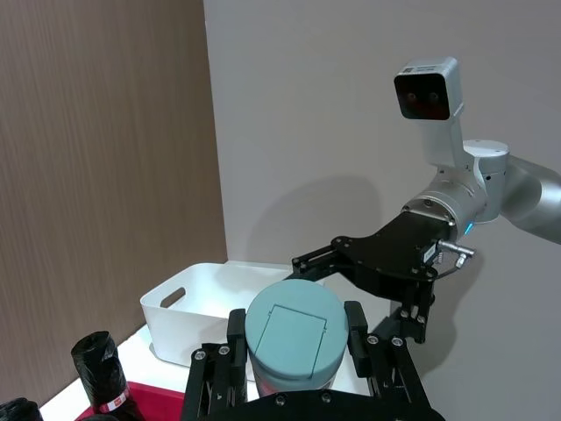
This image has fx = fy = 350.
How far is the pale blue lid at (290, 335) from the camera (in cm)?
16.5
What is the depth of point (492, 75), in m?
0.740
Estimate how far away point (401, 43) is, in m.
0.782
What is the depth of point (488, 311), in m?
0.859
